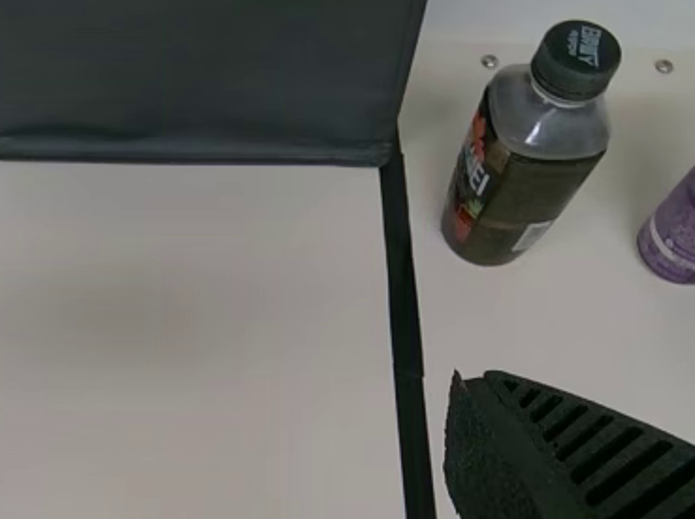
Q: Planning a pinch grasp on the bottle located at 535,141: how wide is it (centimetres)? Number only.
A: 7.2
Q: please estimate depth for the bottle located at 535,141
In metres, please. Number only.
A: 0.401
